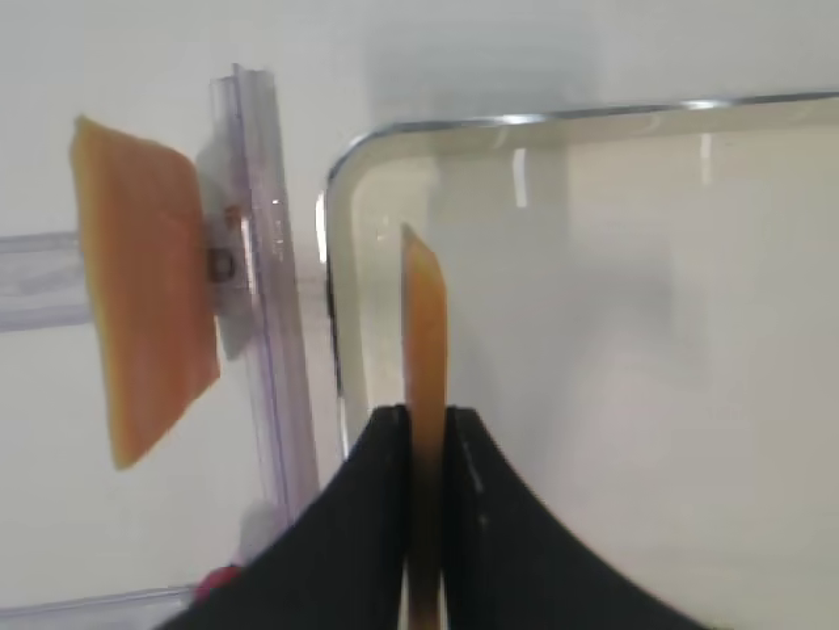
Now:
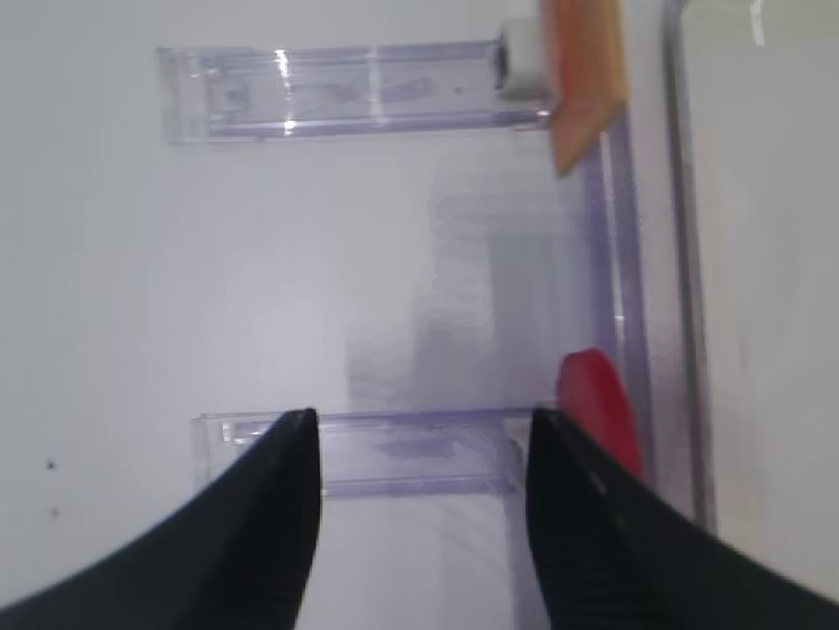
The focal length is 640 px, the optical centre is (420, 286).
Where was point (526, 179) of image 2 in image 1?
hidden
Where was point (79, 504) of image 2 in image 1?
out of view
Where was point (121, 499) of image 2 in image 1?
out of view
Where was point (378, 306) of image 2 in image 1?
[53, 508]
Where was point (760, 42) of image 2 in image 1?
[439, 219]
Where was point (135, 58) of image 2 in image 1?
out of view
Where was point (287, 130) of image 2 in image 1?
out of view
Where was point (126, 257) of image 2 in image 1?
out of view
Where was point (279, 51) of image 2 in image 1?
out of view
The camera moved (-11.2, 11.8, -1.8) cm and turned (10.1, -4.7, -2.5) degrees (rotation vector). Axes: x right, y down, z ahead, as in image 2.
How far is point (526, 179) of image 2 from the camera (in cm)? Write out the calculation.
In image 1: hidden, so can't triangulate
Depth by eye ≈ 26.6 cm
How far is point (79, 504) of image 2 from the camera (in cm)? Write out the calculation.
In image 1: out of view, so can't triangulate
Depth by eye ≈ 26.6 cm
